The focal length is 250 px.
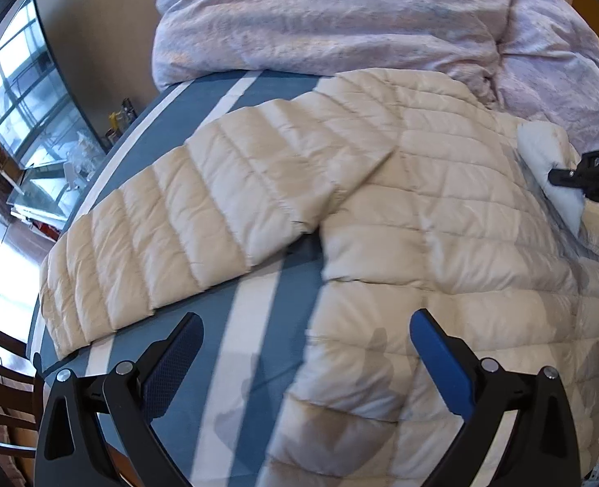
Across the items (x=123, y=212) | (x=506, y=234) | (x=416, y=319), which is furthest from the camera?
(x=123, y=212)

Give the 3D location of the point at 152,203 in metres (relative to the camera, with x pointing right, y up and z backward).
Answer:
(-0.141, 0.037, -0.209)

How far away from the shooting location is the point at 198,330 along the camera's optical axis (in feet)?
0.341

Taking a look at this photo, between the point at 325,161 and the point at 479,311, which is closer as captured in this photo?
the point at 479,311

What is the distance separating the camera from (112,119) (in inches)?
22.10

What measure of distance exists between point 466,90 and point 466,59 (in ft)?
0.220

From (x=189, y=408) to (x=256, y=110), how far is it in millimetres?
287

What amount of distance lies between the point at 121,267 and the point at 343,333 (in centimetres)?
18.7

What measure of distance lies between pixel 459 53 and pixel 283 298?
412 mm

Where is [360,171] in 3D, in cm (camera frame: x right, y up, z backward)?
(4.9, 5.7, -19.2)

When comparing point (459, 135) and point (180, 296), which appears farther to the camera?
point (459, 135)

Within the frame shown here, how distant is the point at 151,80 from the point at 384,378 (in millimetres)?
846

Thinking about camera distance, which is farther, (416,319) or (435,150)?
(435,150)

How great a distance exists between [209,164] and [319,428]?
0.741 ft

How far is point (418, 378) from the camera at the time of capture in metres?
0.126

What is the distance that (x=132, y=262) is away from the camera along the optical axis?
0.595 feet

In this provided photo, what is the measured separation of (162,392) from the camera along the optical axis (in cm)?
6.8

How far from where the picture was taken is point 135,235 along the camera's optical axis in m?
0.194

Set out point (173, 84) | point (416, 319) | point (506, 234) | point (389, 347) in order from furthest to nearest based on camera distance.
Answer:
point (173, 84)
point (506, 234)
point (389, 347)
point (416, 319)

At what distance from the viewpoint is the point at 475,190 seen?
186 mm

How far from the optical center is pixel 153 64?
0.330 metres

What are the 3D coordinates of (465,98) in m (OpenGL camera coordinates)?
(0.225, 0.197, -0.245)

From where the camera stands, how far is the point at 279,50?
0.296m
